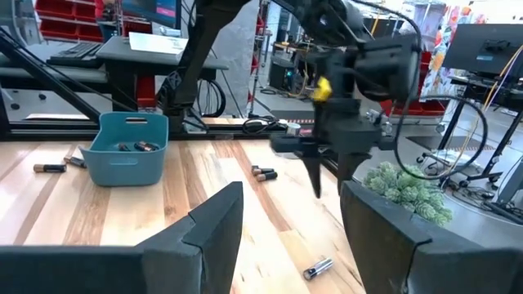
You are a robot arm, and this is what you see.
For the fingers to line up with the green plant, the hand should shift 0.206 meters to the right.
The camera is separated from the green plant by 0.386 meters.
